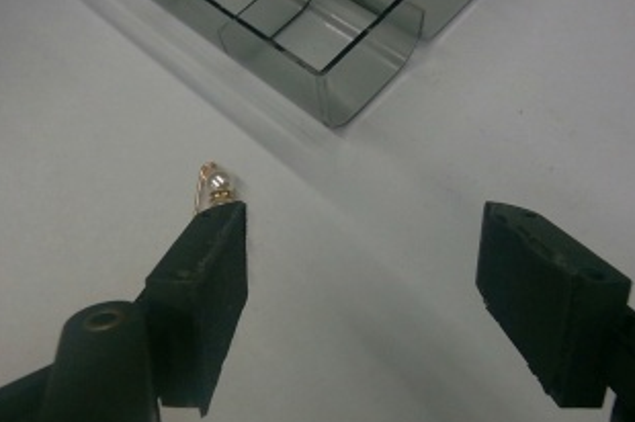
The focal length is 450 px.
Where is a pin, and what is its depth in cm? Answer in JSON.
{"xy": [214, 185], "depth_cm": 18.5}
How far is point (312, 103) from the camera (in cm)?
17.8
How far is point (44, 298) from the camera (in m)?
0.175
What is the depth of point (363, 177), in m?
0.182
